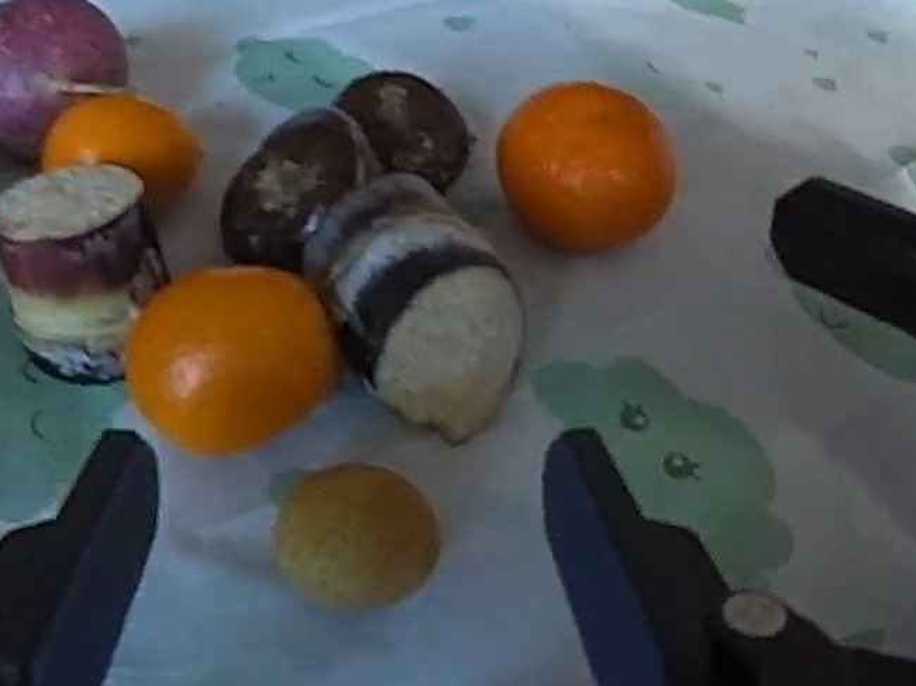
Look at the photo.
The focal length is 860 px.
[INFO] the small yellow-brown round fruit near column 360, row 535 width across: 0.028 metres
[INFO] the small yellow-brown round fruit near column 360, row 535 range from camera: 0.133 metres
